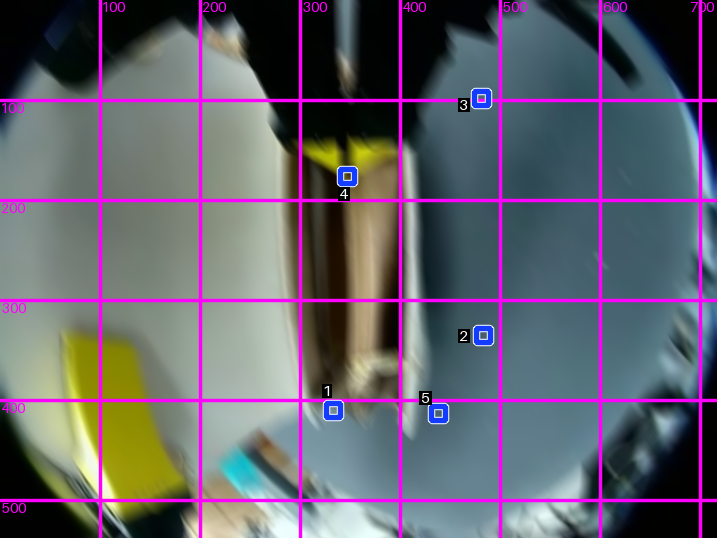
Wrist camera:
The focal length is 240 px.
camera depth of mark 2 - 18 cm.
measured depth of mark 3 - 15 cm.
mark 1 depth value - 31 cm.
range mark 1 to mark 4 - 34 cm.
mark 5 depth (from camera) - 21 cm.
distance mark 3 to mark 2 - 21 cm.
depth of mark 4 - 11 cm.
